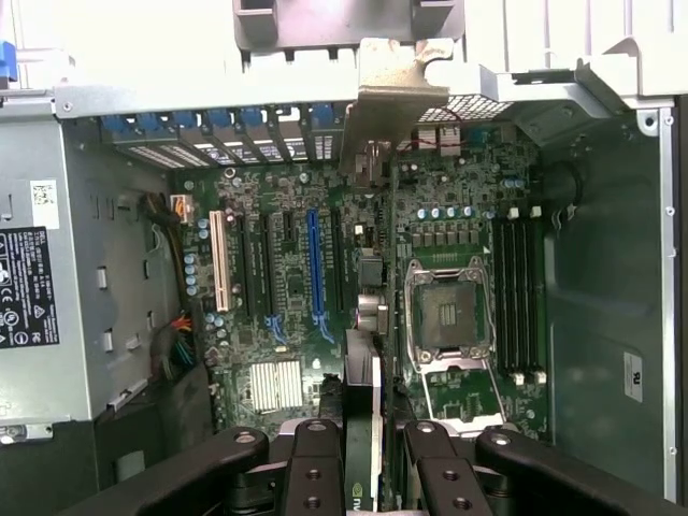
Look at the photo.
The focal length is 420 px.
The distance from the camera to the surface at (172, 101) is 219 mm.
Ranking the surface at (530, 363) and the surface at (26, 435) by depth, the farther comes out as the surface at (530, 363).
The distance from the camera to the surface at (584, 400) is 336 mm.
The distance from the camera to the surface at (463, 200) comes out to 377 mm.
